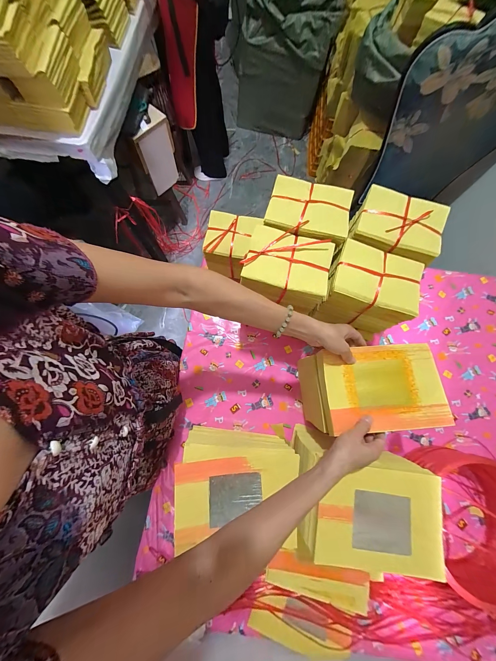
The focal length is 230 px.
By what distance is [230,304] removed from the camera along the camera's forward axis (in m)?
0.36

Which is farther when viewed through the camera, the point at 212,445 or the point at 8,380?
the point at 212,445

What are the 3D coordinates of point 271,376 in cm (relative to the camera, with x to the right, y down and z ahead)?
(6.7, 13.1, 65.0)

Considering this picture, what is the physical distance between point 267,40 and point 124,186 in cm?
115.6

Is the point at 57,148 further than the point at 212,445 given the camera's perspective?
Yes

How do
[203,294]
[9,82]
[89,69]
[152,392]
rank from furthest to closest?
[89,69] → [9,82] → [152,392] → [203,294]

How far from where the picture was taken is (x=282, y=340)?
26.38 inches

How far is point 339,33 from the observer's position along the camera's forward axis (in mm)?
1169

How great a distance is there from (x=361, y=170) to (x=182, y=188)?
1182 millimetres

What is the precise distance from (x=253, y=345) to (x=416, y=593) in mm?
697

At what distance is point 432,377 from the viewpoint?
459 millimetres

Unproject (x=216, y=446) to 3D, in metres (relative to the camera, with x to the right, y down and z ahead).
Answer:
(-0.066, 0.244, 0.480)

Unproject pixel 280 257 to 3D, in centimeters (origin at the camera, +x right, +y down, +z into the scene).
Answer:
(6.2, -14.1, 43.8)

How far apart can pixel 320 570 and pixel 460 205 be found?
4.348 feet

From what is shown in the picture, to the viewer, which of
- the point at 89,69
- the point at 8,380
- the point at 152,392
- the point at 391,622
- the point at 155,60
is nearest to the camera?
the point at 8,380

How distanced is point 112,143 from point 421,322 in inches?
47.20

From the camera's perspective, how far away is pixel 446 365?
2.201 ft

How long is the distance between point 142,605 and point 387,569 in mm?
410

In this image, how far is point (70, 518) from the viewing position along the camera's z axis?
20.1 centimetres

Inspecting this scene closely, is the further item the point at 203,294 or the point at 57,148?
the point at 57,148

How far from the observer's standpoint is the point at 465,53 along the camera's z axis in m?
0.64

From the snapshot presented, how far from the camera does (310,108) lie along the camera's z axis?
5.186 feet

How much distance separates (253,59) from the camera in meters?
1.41
